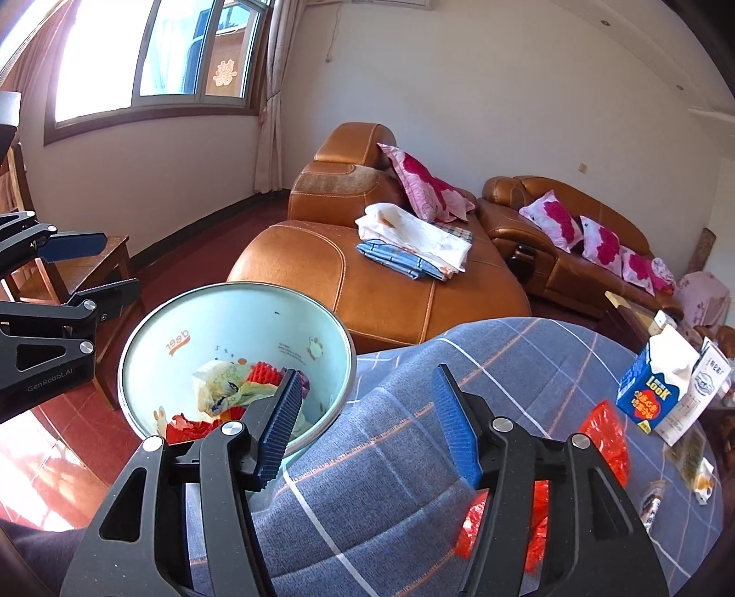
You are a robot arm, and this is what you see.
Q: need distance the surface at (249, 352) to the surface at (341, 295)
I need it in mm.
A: About 451 millimeters.
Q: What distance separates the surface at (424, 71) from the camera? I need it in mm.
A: I'd estimate 1807 millimeters.
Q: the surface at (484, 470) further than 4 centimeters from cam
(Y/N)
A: Y
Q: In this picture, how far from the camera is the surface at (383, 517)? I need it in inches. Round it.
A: Maybe 5 inches.
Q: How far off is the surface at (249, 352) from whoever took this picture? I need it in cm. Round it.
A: Its depth is about 36 centimeters.
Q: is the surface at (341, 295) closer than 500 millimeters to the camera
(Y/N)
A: N
